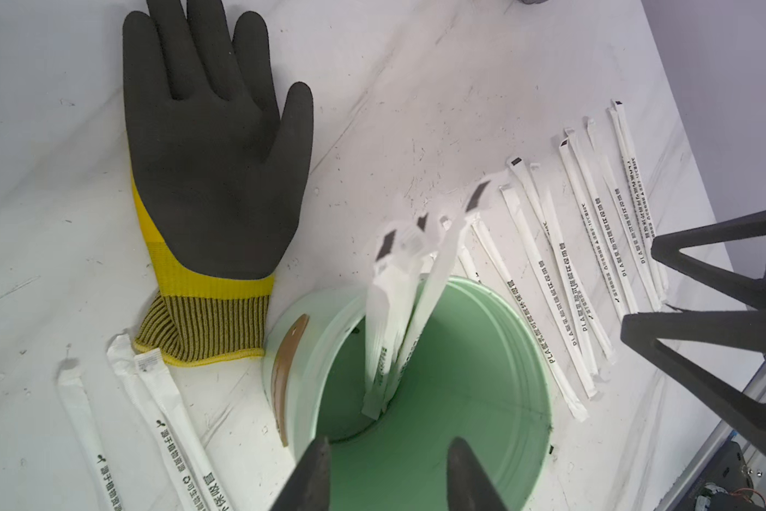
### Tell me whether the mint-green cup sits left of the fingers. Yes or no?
No.

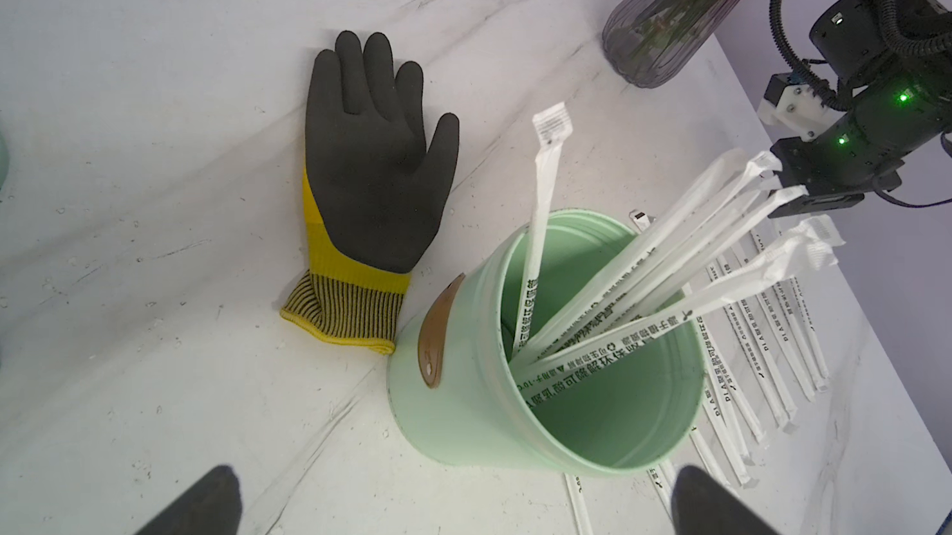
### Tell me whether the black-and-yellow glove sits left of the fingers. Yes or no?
Yes.

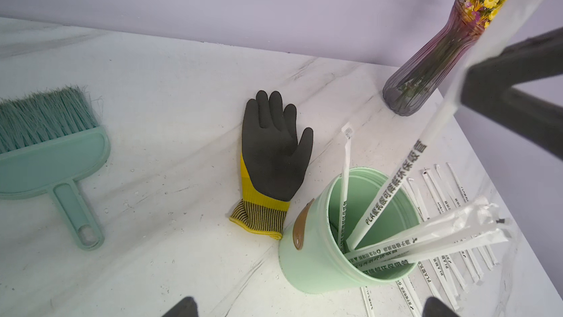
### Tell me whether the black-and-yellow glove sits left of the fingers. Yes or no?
Yes.

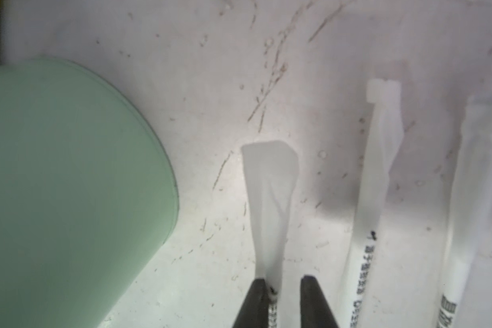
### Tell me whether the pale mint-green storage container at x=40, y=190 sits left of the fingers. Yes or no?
Yes.

